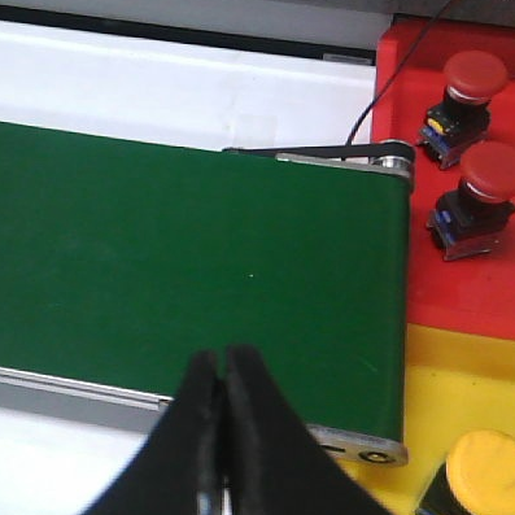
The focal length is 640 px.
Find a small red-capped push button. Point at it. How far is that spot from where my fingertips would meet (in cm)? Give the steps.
Where the fingertips would meet: pixel (233, 400), depth ≈ 11.7 cm
Small red-capped push button: pixel (476, 74), depth ≈ 39.7 cm
Ahead = object depth − fingertip depth = 39.7 − 11.7 = 28.0 cm
Right of the fingertips ≈ 15.7 cm
Down from the fingertips ≈ -12.5 cm
Distance = √(ahead² + right² + down²) = √(28.0² + 15.7² + (-12.5)²) = 34.4 cm
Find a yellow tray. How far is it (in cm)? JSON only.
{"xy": [468, 382], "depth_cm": 36.6}
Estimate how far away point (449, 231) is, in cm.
39.4
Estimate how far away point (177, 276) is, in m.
0.33
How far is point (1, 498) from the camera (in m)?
0.34
